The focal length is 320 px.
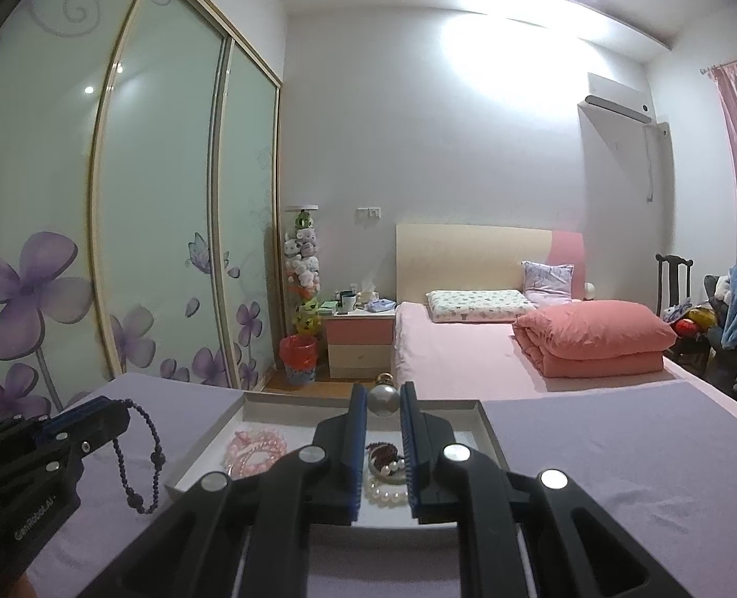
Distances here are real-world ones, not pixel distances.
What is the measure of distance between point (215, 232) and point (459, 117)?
186.0 centimetres

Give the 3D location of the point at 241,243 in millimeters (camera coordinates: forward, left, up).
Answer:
(1770, 751, 335)

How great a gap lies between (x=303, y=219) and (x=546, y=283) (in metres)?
1.75

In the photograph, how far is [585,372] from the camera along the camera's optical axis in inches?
40.77

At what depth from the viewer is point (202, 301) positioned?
1.42 m

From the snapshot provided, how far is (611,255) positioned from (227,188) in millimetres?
2844

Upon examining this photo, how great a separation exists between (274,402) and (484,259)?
2024 millimetres

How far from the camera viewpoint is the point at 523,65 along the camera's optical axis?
1888mm

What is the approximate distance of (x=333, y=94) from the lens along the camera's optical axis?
210.4 cm

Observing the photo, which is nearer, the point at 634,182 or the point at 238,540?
the point at 238,540

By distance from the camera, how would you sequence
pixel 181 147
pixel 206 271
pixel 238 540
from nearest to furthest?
pixel 238 540 < pixel 181 147 < pixel 206 271

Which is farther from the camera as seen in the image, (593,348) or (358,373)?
(358,373)

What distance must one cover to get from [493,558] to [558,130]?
9.242 ft

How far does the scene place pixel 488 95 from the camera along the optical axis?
198.9 centimetres

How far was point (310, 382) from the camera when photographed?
207.8 cm

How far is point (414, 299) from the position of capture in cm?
224.1

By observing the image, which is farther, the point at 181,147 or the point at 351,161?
the point at 351,161

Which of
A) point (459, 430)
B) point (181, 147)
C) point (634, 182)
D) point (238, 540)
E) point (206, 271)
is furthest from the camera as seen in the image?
point (634, 182)

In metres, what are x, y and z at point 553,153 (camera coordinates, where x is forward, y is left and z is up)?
(2.018, -1.422, 1.165)

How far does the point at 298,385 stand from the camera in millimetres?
2049

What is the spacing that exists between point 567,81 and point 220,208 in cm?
283.7

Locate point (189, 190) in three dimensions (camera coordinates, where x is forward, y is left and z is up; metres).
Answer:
(1.258, 0.834, 0.513)

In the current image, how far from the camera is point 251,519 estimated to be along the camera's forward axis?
0.06m
